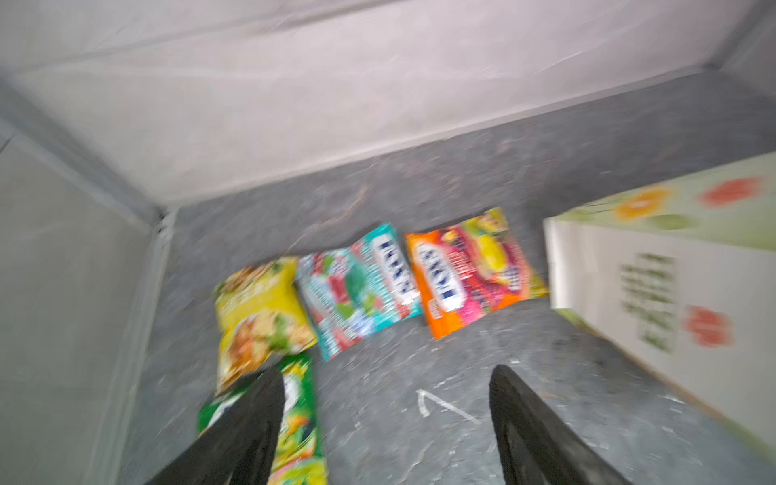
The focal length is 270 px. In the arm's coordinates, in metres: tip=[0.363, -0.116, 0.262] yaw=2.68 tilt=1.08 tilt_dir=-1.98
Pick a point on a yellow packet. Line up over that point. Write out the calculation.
Yellow packet: pixel (262, 317)
Where the gripper would land: (410, 417)
Offset right in the picture ≈ -0.168 m
Offset up in the picture ≈ 0.092 m
Picture right, in the arm's axes = (cos(yaw), sin(yaw)) = (cos(2.68), sin(2.68)) = (-0.895, 0.445)
Picture up, in the arm's axes = (-sin(yaw), cos(yaw)) = (-0.445, -0.895)
Move = offset right × picture right + offset up × picture up = -0.168 × (-0.895, 0.445) + 0.092 × (-0.445, -0.895) = (0.109, -0.157) m
Target = tip + move = (0.363, -0.116) + (0.109, -0.157) = (0.472, -0.273) m
Distance to move = √(0.109² + (-0.157)²) = 0.191 m
Lined up already (within 0.02 m)? 0.191 ≥ 0.02, so no
